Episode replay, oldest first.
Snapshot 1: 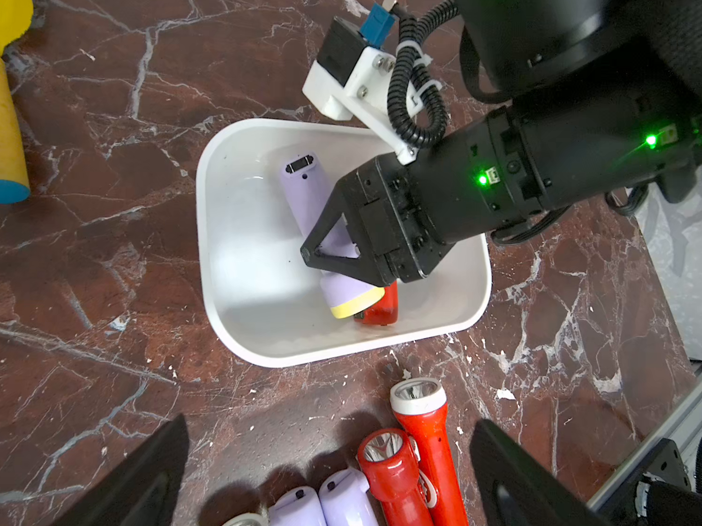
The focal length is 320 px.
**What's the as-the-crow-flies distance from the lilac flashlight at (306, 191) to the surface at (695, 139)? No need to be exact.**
8in

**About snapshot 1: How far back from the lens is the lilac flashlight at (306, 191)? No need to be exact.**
9in

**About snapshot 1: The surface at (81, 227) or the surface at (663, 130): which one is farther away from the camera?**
the surface at (81, 227)

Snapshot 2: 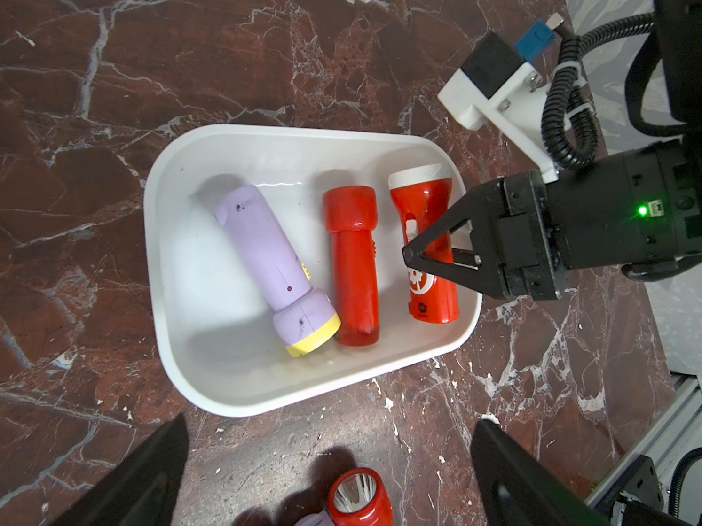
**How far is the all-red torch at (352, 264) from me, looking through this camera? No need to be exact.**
10in

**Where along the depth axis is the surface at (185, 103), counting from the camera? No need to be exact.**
9in

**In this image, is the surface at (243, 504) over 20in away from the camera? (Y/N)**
N

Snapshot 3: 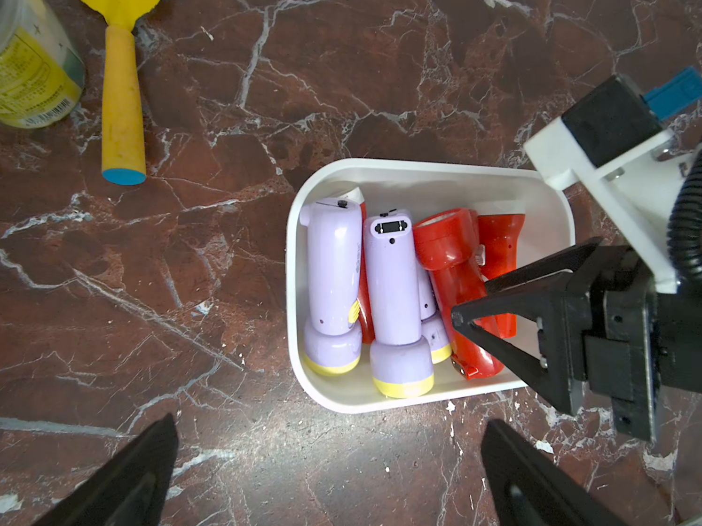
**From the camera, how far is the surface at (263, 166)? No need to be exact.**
10in

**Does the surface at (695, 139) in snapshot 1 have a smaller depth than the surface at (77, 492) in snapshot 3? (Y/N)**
N

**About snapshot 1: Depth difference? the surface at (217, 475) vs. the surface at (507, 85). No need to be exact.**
4in

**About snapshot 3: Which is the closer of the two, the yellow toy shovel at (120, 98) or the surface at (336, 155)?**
the yellow toy shovel at (120, 98)

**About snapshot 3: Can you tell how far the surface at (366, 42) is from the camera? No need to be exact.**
11in

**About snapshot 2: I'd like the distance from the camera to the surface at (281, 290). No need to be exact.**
9in

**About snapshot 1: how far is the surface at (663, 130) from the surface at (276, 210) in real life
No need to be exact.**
10in

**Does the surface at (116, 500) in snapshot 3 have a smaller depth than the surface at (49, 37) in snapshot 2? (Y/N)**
Y

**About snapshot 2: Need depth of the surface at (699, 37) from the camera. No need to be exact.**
5in

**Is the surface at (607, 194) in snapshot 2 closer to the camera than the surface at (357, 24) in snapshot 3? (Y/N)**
Y

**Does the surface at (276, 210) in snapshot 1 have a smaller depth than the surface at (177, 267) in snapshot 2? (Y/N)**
N

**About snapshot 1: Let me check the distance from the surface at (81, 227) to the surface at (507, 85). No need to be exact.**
11in

